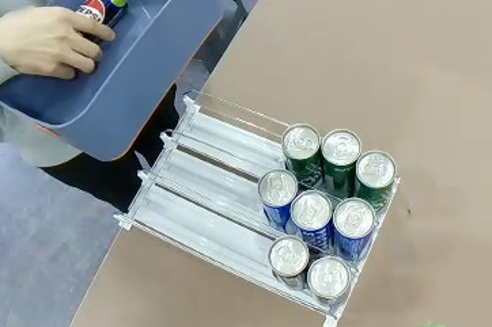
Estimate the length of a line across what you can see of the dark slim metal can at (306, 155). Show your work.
Real size ≈ 4.5 cm
Edges: (284, 157), (319, 155)
Size in pixels = √((319 − 284)² + (157 − 155)²) = 35 px
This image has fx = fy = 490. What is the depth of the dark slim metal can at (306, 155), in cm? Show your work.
Distance from the camera = focal length × real size ÷ size in pixels = 490 × 4.5 ÷ 35 = 63.0 cm
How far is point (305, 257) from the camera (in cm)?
59.6
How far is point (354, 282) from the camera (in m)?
0.693
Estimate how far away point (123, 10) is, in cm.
61.1
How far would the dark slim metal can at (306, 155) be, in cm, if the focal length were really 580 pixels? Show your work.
Distance from the camera = focal length × real size ÷ size in pixels = 580 × 4.5 ÷ 35 = 74.6 cm
